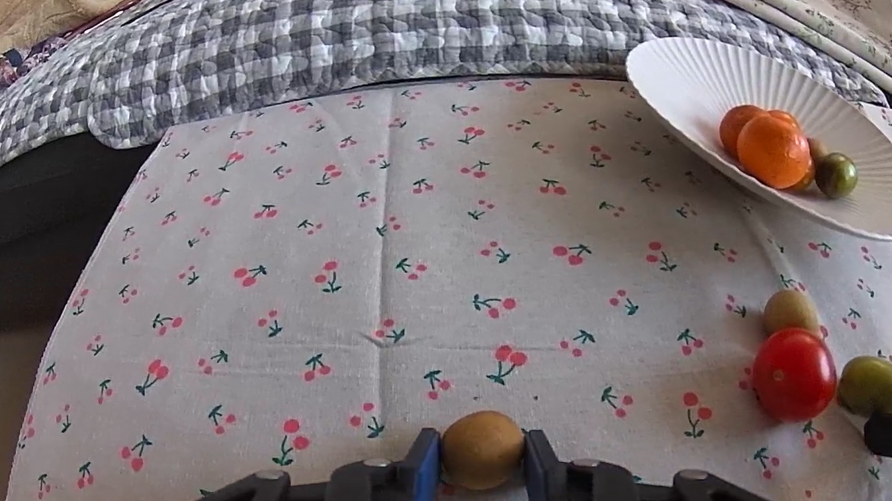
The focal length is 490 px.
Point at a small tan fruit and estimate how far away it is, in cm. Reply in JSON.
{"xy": [484, 442], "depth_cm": 14.2}
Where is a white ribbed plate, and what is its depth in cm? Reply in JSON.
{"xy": [689, 81], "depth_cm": 28.7}
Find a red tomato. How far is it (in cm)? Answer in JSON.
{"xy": [793, 377], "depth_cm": 15.8}
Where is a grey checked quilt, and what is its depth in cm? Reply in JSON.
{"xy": [396, 0], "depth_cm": 30.8}
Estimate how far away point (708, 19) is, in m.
0.33
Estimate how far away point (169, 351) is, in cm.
19.1
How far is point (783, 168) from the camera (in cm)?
21.5
